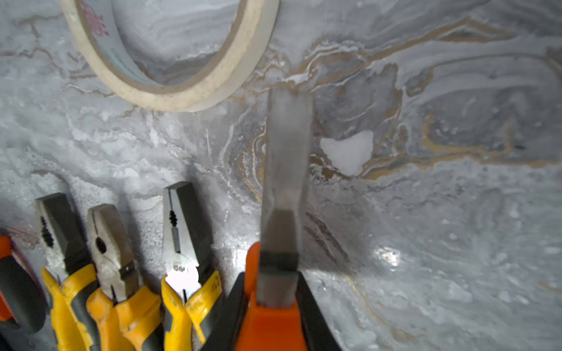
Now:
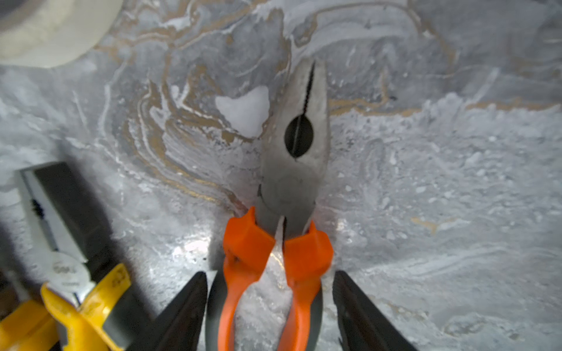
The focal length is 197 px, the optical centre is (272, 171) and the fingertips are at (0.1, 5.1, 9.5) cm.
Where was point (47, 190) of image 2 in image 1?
[182, 204]
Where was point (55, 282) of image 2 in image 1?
[171, 277]
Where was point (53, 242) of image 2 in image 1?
[177, 246]
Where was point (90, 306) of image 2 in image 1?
[195, 304]
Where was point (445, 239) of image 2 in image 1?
out of view
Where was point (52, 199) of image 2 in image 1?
[184, 211]
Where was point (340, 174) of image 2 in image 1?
[445, 220]
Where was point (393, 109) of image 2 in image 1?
[519, 159]
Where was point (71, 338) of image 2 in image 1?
[174, 327]
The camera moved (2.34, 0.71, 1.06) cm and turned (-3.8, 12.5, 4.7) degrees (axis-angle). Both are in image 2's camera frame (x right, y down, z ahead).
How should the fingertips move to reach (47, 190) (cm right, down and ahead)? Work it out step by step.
Match in image 1: (182, 204)
Lens distortion: small
Corrected for the turn = (182, 204) rotated by (3.8, -12.5, -4.7) degrees = (128, 204)
Shift in x = 128 - 47 = 81 px
Pixels from centre = 128 - 272 = -144 px
Depth = (focal length * move right - pixels from centre * move ahead) / shift = (197 * 2.34 - (-144) * 1.06) / 81 = (460.98 - (-152.64)) / 81 = 613.62 / 81 = 7.6 cm
Right of the camera = (x - centre x) * depth / focal length = (47 - 272) * 7.6 / 197 = -8.7 cm
Down from the camera = (y - centre y) * depth / focal length = (190 - 171) * 7.6 / 197 = 0.7 cm
Offset = (right, down, depth) - fingertips = (-8.7, 0.7, 7.6) - (0.1, 5.1, 9.5) = (-8.8, -4.4, -1.9) cm
If I closed now, would that point be between the fingertips? no
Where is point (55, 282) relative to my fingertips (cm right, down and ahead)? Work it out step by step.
Match in image 1: (171, 277)
Lens distortion: small
Corrected for the turn = (171, 277) rotated by (3.8, -12.5, -4.7) degrees = (124, 285)
Shift in x = 124 - 55 = 69 px
Pixels from centre = 124 - 272 = -148 px
Depth = (focal length * move right - pixels from centre * move ahead) / shift = (197 * 2.34 - (-148) * 1.06) / 69 = (460.98 - (-156.88)) / 69 = 617.86 / 69 = 9.0 cm
Right of the camera: about -9.9 cm
Down from the camera: about 4.7 cm
Offset = (right, down, depth) - fingertips = (-9.9, 4.7, 9.0) - (0.1, 5.1, 9.5) = (-10.0, -0.4, -0.5) cm
If I closed now, would that point be between the fingertips? no
